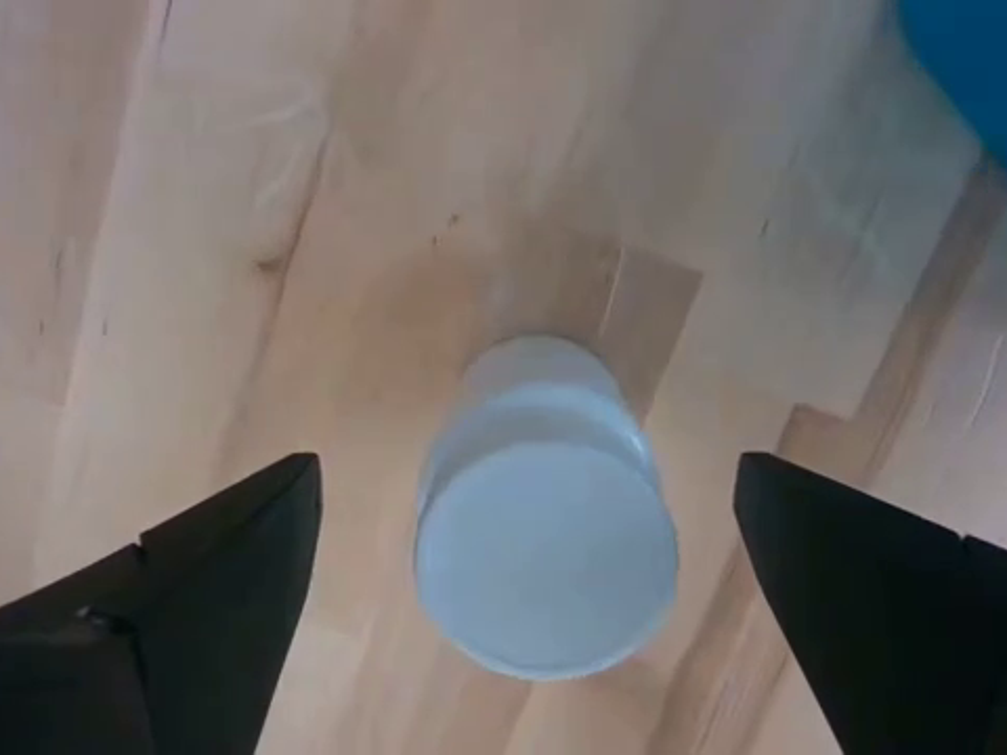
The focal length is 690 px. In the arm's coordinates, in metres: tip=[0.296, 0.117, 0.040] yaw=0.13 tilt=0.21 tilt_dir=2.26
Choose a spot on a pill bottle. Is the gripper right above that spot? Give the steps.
Pill bottle: pixel (546, 510)
Where the gripper would land: (547, 493)
Gap right in the image ≈ 0.001 m
Gap up in the image ≈ 0.005 m (measured in the arm's xy plane; from this camera angle, the point appears below the landing spot)
Image right, in the arm's axes = (cos(yaw), sin(yaw)) = (cos(0.13), sin(0.13)) = (0.992, 0.130)
Image up, in the arm's axes = (-sin(yaw), cos(yaw)) = (-0.130, 0.992)
Move = gap right · image right + gap up · image up = 0.001 · (0.992, 0.130) + 0.005 · (-0.130, 0.992) = (0.000, 0.005) m
Goal = tip + move = (0.296, 0.117) + (0.000, 0.005) = (0.296, 0.122) m
Length of the move = √(0.000² + 0.005²) = 0.005 m
Lined up (within 0.02 m)? 0.005 < 0.02, so yes
